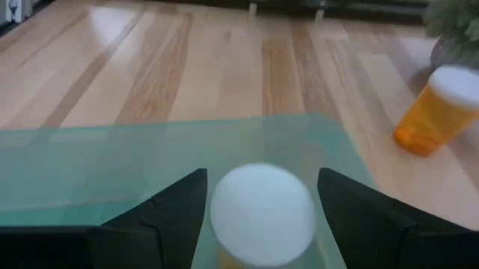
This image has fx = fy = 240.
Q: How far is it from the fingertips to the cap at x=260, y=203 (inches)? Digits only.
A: 0.7
